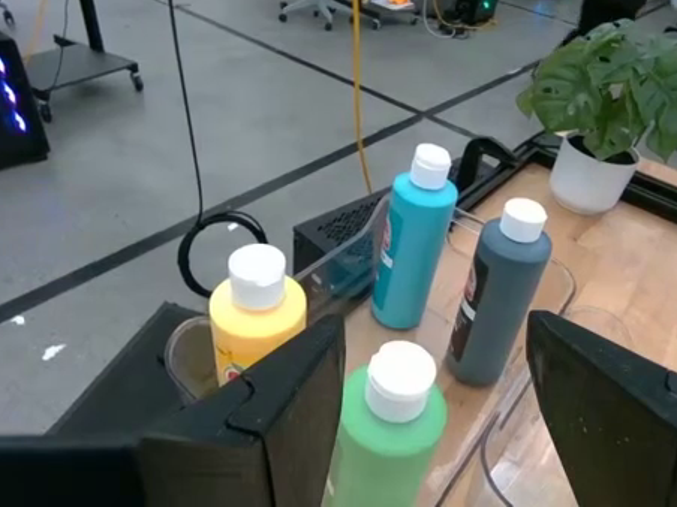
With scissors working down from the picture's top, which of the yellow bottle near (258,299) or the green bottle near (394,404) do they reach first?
the yellow bottle
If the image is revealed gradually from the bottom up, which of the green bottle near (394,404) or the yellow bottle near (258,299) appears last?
the yellow bottle
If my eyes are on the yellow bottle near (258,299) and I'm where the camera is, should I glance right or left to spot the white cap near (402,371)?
right
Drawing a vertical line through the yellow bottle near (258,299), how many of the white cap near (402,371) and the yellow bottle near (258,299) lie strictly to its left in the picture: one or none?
none
